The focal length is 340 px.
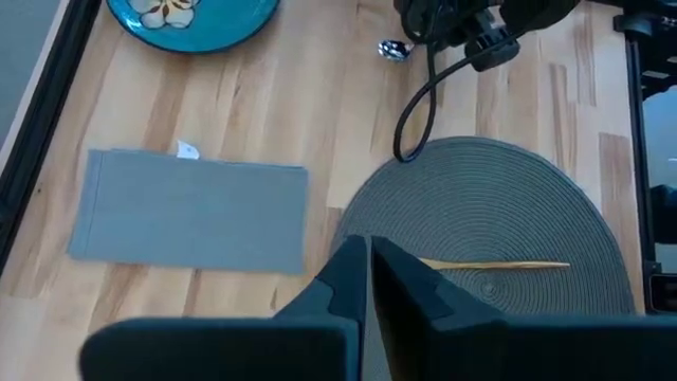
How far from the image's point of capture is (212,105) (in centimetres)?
41.0

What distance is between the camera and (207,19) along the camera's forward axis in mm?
425

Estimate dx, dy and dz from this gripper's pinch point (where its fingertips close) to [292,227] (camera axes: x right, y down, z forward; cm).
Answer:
(-6.5, 1.8, 27.5)

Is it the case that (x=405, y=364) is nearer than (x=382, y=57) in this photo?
Yes

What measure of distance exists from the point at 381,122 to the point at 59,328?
41.1 cm

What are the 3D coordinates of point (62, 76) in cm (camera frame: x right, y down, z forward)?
(-31.8, -13.4, 38.8)

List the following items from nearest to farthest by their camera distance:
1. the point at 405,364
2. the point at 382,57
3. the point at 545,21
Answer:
the point at 405,364 → the point at 545,21 → the point at 382,57

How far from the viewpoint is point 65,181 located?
0.370 m

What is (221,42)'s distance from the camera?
405mm

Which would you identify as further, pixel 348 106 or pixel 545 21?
pixel 348 106

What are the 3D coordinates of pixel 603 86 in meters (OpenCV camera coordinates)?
(0.372, -0.153, 0.481)

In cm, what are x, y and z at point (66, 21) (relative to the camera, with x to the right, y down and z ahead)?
(-32.2, -20.2, 39.7)

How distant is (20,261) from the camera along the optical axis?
0.348m

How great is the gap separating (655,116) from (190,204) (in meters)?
0.634

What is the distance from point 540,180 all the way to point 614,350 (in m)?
0.460

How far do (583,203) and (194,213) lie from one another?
476mm

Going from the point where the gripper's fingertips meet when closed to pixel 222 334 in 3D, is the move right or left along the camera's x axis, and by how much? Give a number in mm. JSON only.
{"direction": "left", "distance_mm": 22}

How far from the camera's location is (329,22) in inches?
17.88

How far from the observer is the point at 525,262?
1.333ft

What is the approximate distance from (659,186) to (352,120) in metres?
0.425

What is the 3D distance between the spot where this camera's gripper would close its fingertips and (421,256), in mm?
303

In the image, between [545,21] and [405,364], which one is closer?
[405,364]

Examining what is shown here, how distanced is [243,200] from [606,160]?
47.4 centimetres

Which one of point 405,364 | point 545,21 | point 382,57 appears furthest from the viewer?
point 382,57

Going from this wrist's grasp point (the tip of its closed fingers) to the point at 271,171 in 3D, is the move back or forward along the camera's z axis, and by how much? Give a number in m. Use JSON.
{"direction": "forward", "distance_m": 0.285}

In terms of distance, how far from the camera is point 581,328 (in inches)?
1.38

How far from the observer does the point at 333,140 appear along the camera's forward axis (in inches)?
16.43
